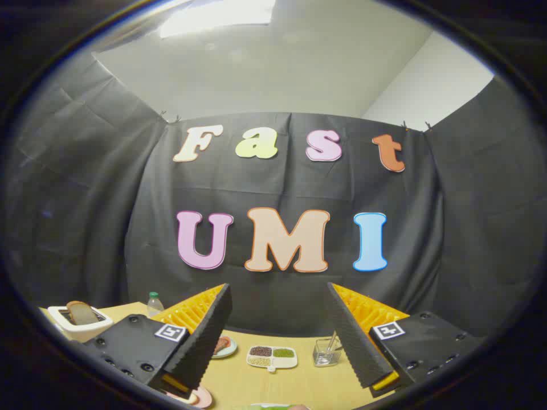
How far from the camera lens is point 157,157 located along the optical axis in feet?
2.974

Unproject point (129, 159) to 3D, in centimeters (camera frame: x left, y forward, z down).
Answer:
(82.8, 79.7, -31.0)

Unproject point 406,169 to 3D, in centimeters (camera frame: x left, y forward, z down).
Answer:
(-63.1, 71.4, -20.2)

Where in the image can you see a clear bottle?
(154, 304)

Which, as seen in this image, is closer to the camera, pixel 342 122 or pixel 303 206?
pixel 303 206

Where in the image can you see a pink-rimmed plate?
(201,396)

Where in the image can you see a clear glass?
(326, 351)

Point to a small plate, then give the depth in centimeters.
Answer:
(225,346), 43.5 centimeters

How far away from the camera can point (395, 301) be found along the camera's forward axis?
568mm

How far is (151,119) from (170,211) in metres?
0.795

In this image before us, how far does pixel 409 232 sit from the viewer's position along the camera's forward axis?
2.060ft

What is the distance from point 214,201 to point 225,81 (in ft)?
4.060

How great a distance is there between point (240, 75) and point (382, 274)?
178.6 cm

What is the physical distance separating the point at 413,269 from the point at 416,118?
3.474ft

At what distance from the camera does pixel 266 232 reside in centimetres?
72.3

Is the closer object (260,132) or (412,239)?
(412,239)

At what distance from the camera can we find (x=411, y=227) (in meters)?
0.632

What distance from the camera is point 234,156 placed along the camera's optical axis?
2.745ft

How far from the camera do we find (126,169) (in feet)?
2.566

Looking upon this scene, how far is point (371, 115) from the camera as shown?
138.8 centimetres

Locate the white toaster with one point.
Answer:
(81, 324)

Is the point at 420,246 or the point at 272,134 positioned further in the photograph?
the point at 272,134

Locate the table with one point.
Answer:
[313, 384]
